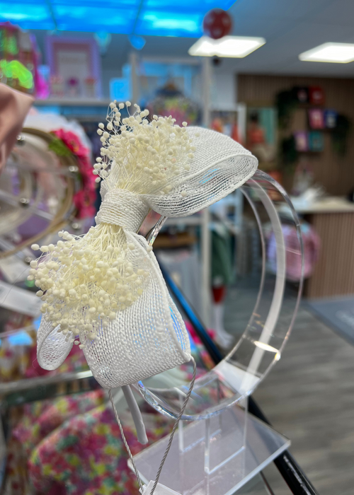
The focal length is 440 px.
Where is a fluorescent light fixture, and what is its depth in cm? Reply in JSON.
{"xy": [226, 46], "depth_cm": 345.9}
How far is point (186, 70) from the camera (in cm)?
188.9
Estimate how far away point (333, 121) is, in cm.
466.8
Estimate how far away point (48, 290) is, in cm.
42.0
